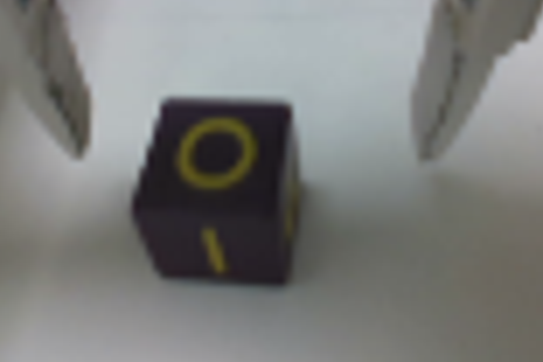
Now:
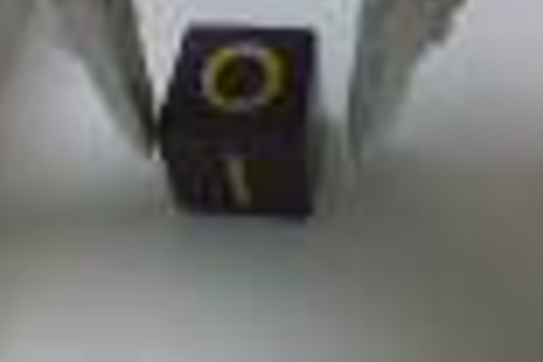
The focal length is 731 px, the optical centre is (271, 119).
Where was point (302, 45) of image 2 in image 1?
[275, 122]
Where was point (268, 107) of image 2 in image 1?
[241, 184]
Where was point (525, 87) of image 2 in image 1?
[496, 147]
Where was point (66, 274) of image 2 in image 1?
[47, 347]
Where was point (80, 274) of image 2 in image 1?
[61, 347]
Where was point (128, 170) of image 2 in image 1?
[110, 237]
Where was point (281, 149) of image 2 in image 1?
[255, 227]
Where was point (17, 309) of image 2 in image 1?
out of view
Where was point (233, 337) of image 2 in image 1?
out of view
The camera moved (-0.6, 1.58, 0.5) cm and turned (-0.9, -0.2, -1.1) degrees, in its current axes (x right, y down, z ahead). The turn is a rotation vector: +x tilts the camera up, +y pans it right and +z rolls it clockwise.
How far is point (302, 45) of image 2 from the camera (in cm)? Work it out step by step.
In image 1: (275, 122)
Lens distortion: small
With the camera's turn undone = (275, 122) rotated by (0.9, 0.2, 1.1) degrees = (278, 111)
Disparity in y = 111 − 45 = 66 px
Pixels from centre = 111 − 119 = -8 px
Depth = (focal length × move down − pixels from centre × move ahead) ÷ disparity = (731 × 1.58 − (-8) × 0.5) ÷ 66 = (1154.98 − (-4)) ÷ 66 = 1158.98 ÷ 66 = 17.6 cm
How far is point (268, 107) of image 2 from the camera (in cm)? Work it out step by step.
In image 1: (241, 184)
Lens distortion: small
With the camera's turn undone = (241, 184) rotated by (0.9, 0.2, 1.1) degrees = (242, 172)
Disparity in y = 172 − 107 = 65 px
Pixels from centre = 172 − 119 = 53 px
Depth = (focal length × move down − pixels from centre × move ahead) ÷ disparity = (731 × 1.58 − 53 × 0.5) ÷ 65 = (1154.98 − 26.5) ÷ 65 = 1128.48 ÷ 65 = 17.4 cm
